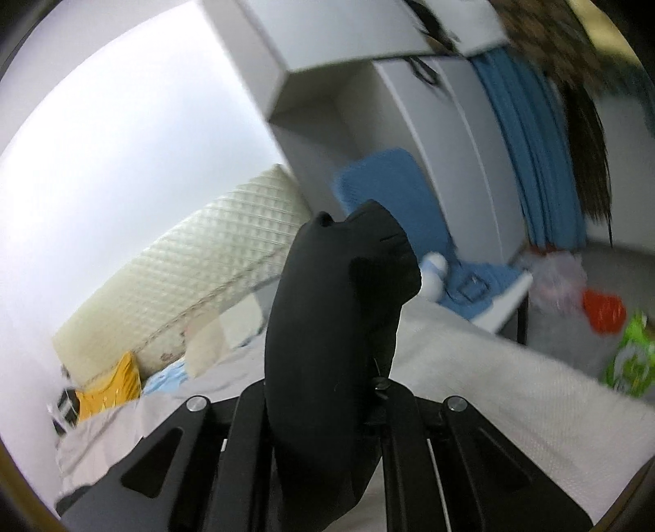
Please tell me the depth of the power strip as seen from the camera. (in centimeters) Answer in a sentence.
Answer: I don't see a power strip.
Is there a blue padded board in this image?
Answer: Yes.
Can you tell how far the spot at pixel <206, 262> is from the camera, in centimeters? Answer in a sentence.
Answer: The depth of the spot at pixel <206, 262> is 103.7 centimeters.
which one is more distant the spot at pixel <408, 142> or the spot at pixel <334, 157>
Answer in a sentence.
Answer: In this photo, of the spot at pixel <408, 142> and the spot at pixel <334, 157>, the more distant one is the spot at pixel <334, 157>.
